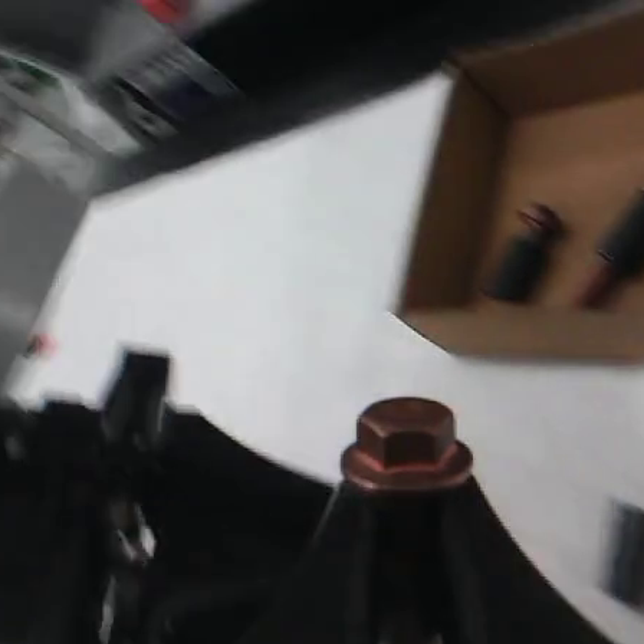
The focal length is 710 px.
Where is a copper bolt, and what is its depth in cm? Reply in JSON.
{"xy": [406, 449], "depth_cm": 10.0}
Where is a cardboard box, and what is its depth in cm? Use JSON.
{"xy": [565, 121], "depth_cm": 41.2}
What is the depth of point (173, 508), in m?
0.236
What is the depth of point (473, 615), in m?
0.077
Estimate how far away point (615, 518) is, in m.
0.285
